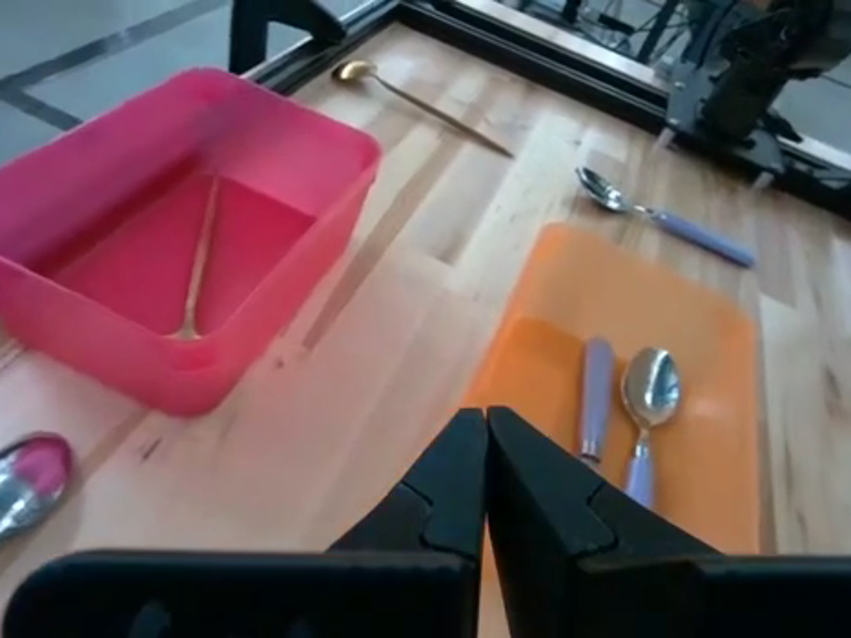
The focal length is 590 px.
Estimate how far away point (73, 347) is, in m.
0.25
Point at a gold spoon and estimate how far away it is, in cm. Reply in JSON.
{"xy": [356, 70], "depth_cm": 51.4}
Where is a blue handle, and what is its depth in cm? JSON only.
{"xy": [706, 237], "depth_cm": 48.4}
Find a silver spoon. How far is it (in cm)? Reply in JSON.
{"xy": [8, 493], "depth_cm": 22.5}
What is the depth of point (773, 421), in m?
0.37
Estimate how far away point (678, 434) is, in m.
0.33
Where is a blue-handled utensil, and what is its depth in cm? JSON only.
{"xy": [604, 192], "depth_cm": 48.4}
